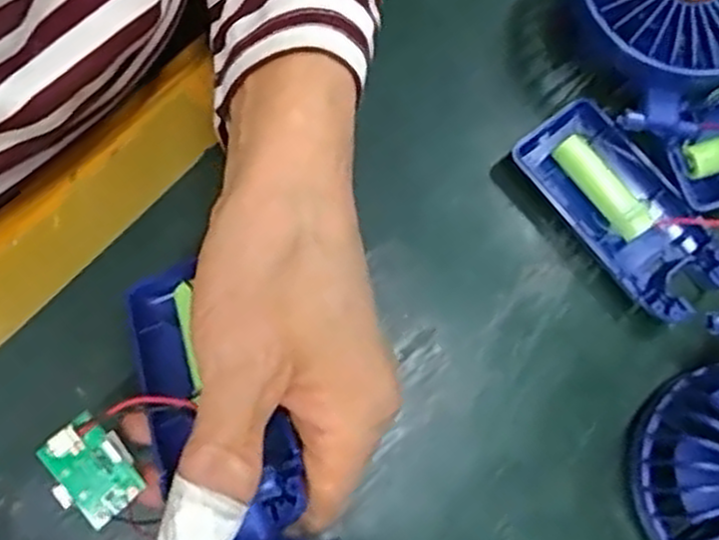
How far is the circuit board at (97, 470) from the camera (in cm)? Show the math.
Opposite edges: (57, 431), (122, 512)
Physical span: about 3.1 cm
Apparent span = sqrt((122 - 57)^2 + (512 - 431)^2) = 104 px
Focal length: about 790 px
Distance from the camera = focal length * physical span / apparent span = 790 * 3.1 / 104 = 23.5 cm
